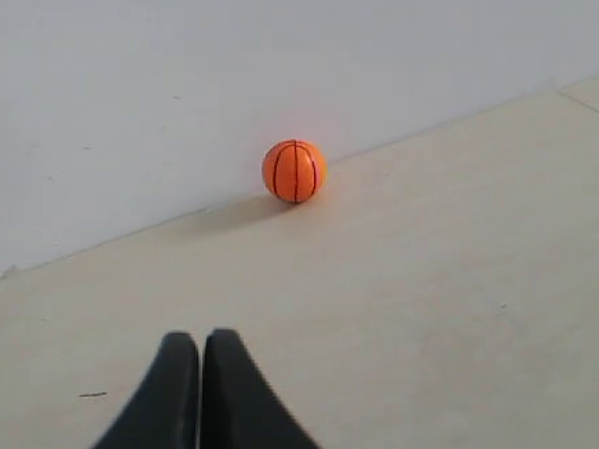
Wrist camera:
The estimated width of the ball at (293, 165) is 6.1 centimeters.
